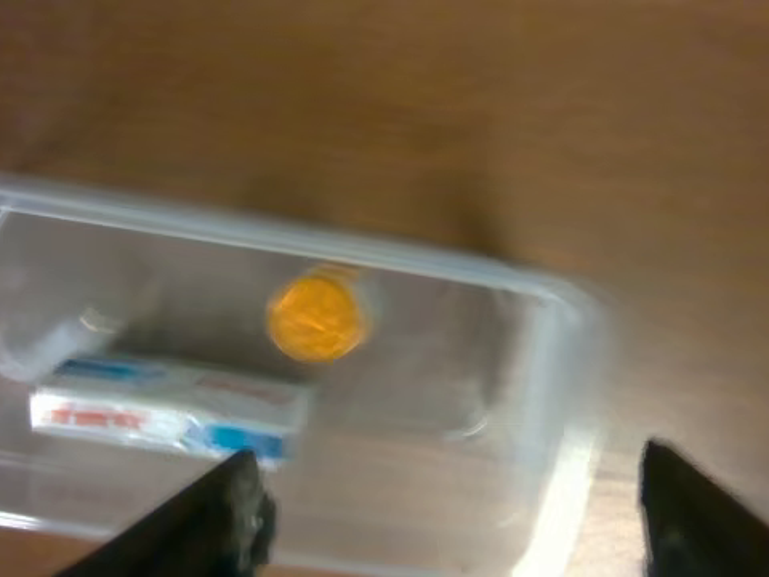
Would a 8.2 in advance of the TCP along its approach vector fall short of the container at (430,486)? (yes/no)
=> No
